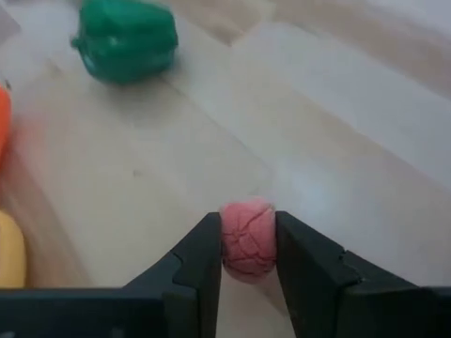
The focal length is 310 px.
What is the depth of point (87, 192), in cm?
15.9
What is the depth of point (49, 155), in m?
0.17
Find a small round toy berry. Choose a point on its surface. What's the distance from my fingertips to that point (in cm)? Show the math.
Where the fingertips would meet: pixel (247, 222), depth ≈ 10.9 cm
Small round toy berry: pixel (247, 238), depth ≈ 9.6 cm
Ahead = object depth - fingertip depth = 9.6 - 10.9 = -1.3 cm
Right of the fingertips ≈ -0.1 cm
Down from the fingertips ≈ 0.3 cm
Total distance = √(ahead² + right² + down²) = √((-1.3)² + (-0.1)² + 0.3²) = 1.3 cm
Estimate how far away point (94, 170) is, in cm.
16.5
